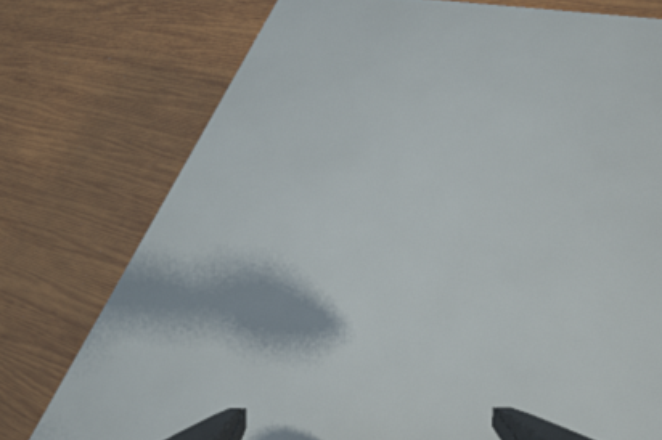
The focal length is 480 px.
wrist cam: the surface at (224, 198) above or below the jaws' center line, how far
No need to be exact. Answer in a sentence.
Looking through the wrist camera, the vertical separation between the gripper's forward line and the surface at (224, 198) is 0.07 metres up.
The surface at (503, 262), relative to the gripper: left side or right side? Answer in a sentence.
The side of the gripper that the surface at (503, 262) is on is the right.
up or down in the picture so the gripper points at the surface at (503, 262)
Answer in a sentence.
In my own camera frame, to point at the surface at (503, 262) I have to go up.
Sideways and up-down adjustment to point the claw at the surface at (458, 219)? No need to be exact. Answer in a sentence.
To center the surface at (458, 219) on the tool axis, the gripper moves 0.06 metres to the right and 0.06 metres up.
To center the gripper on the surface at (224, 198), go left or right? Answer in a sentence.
The surface at (224, 198) lies to the gripper's left.
